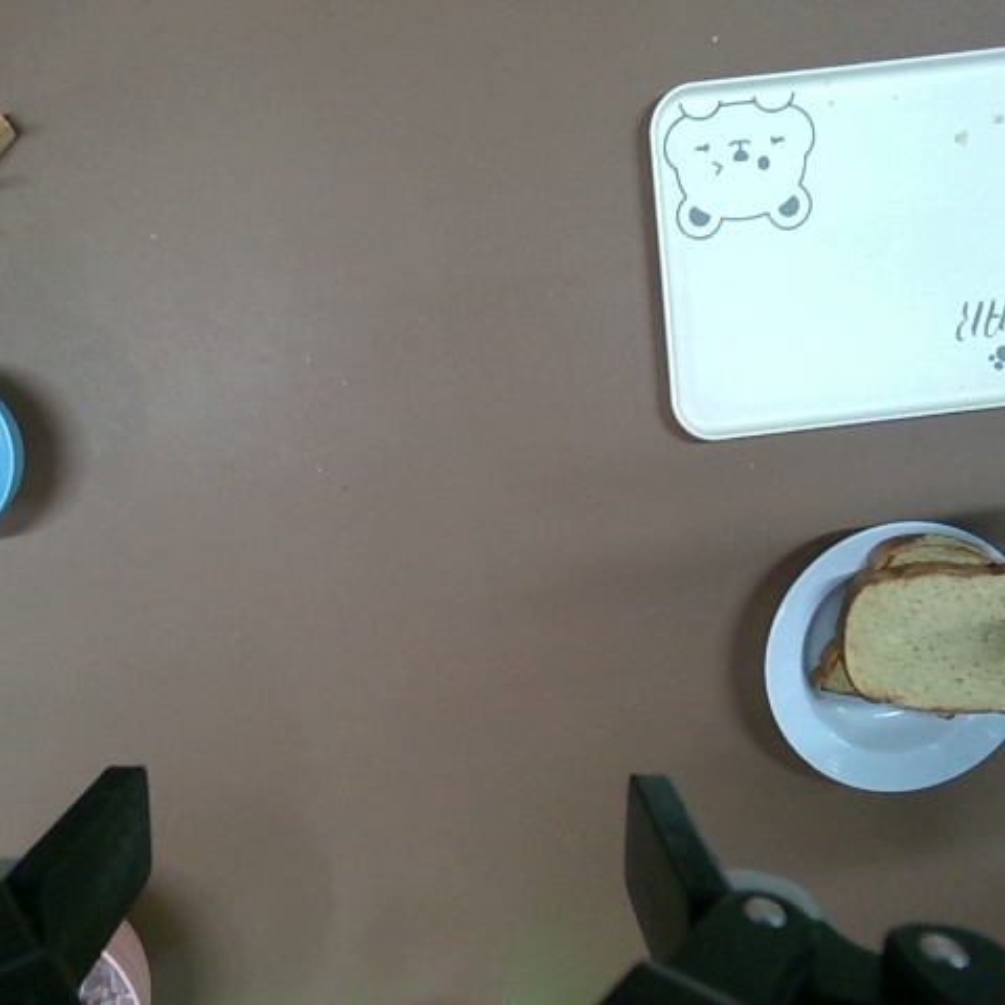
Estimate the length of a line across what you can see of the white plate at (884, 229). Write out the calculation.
Actual size ~ 26.7 cm
Edges: (871, 65), (910, 414)
Size in pixels = sqrt((910 - 871)**2 + (414 - 65)**2) = 351 px
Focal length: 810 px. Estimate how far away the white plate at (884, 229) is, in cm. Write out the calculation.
Distance from the camera = focal length * actual size / size in pixels = 810 * 26.7 / 351 = 61.6 cm
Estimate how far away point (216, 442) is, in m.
0.640
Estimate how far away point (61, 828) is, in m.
0.128
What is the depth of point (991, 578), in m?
0.574
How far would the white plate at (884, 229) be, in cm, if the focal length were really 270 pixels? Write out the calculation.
Distance from the camera = focal length * actual size / size in pixels = 270 * 26.7 / 351 = 20.5 cm
